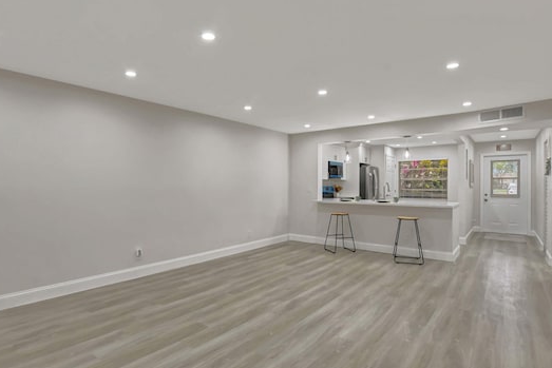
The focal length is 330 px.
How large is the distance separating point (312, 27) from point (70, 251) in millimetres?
3751

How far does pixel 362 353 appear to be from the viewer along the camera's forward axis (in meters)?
2.69

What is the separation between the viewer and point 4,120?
3.40 metres

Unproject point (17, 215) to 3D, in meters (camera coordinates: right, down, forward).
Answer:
(-2.88, 0.35, 3.50)

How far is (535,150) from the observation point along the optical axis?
8.78m

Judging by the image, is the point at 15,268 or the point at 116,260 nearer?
the point at 15,268

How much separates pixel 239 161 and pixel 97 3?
4.32 m

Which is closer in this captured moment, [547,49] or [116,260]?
[547,49]

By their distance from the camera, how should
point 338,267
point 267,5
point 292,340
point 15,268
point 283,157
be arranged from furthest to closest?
1. point 283,157
2. point 338,267
3. point 15,268
4. point 292,340
5. point 267,5

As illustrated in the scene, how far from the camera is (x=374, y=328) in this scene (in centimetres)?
317

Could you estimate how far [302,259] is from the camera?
585cm

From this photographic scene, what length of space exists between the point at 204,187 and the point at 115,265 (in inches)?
75.2

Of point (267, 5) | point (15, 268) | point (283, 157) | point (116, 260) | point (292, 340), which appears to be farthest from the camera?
point (283, 157)

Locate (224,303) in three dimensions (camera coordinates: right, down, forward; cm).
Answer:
(-59, 134, 371)

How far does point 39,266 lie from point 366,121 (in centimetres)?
560

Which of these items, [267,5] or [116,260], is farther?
[116,260]

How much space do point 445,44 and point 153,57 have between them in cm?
269

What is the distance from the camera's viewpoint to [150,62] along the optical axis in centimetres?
331

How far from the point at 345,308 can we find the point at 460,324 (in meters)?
1.08

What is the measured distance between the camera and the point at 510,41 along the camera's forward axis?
2.88 m

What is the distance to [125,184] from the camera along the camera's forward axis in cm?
451

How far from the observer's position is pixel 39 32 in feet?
8.46

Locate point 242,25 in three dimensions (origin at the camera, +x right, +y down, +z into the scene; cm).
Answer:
(-27, -124, 255)
